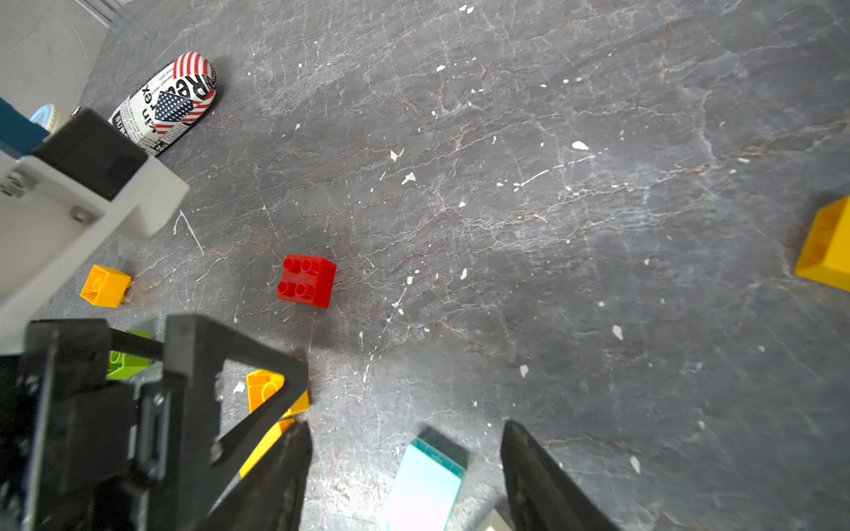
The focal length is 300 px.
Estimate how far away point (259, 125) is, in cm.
29.6
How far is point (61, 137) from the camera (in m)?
0.105
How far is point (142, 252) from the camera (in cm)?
31.2
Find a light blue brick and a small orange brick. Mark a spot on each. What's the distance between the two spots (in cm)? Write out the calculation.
Light blue brick: pixel (425, 487), depth ≈ 15.5 cm
Small orange brick: pixel (105, 284), depth ≈ 28.7 cm
Difference in the image plane ≈ 31.5 cm
Depth difference = 28.7 - 15.5 = 13.2 cm
Distance = √(difference in the image plane² + depth difference²) = √(31.5² + 13.2²) = 34.2 cm
